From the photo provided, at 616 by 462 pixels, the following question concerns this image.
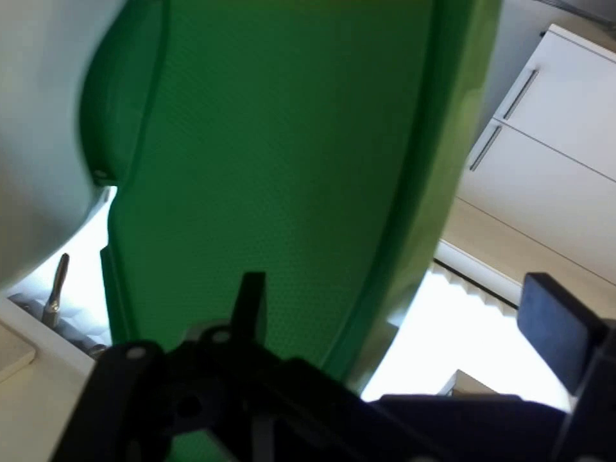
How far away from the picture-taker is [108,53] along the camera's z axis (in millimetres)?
268

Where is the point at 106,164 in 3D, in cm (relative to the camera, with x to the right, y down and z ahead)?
(-13.4, -4.4, 31.1)

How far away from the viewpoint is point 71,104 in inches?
10.51

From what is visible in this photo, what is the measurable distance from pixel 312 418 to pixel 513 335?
1482 millimetres

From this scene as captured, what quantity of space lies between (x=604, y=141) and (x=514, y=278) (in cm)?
54.0

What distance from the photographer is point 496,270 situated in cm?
136.4

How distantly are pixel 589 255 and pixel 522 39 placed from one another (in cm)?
77.7

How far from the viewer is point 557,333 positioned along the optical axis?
0.14 meters

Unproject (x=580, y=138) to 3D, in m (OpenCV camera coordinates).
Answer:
(0.858, -0.293, 1.497)

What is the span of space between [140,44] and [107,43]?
0.058 feet

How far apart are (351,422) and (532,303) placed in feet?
0.32

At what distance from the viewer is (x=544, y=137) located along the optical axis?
152.9 centimetres

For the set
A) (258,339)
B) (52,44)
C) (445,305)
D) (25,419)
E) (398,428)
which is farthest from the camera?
(445,305)

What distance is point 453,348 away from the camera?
1.45m

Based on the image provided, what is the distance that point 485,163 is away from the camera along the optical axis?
1.61 m

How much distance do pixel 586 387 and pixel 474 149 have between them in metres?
1.63

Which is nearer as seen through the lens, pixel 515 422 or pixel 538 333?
pixel 515 422

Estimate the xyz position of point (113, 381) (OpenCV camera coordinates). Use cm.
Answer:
(-4.0, 3.1, 9.6)

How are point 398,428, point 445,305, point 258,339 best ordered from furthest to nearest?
point 445,305 > point 258,339 > point 398,428

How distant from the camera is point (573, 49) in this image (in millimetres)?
1431

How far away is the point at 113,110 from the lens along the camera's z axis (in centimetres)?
29.3

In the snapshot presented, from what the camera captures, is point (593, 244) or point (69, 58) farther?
point (593, 244)

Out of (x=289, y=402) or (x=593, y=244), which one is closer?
(x=289, y=402)
